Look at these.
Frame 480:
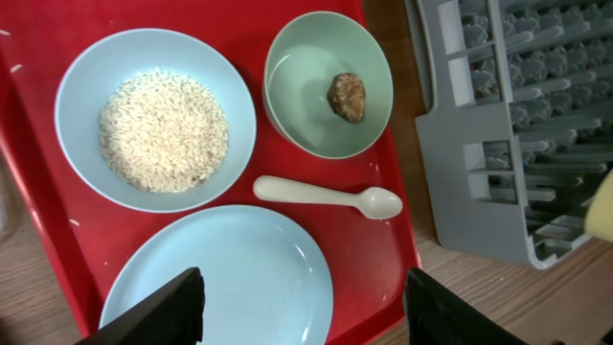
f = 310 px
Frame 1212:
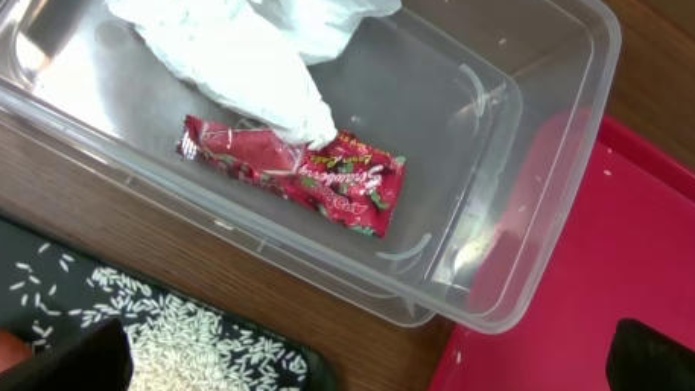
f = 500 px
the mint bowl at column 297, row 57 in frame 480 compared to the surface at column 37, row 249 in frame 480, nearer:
the surface at column 37, row 249 in frame 480
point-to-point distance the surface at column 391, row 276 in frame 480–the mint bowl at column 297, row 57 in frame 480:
24.8 centimetres
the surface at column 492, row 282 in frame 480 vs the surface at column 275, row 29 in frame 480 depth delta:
13.8 centimetres
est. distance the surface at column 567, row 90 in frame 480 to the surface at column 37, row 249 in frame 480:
61.6 centimetres
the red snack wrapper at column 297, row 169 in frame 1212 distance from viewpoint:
29.2 centimetres
